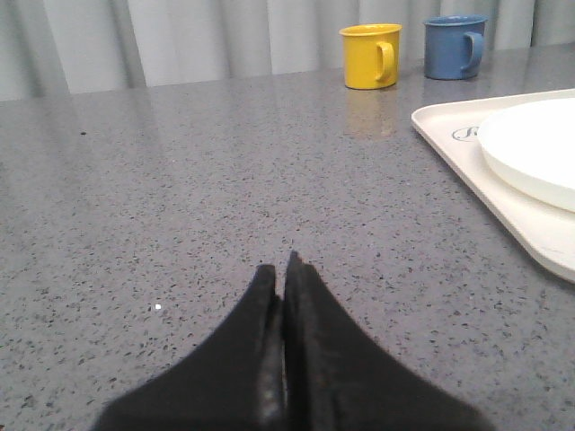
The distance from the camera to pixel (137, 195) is 0.345 metres.
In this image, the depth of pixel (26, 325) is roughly 0.221 metres.
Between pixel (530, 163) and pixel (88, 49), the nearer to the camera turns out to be pixel (530, 163).
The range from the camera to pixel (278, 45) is 0.674 metres.
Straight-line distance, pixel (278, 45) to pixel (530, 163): 0.452 metres.
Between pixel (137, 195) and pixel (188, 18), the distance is 0.401 metres.
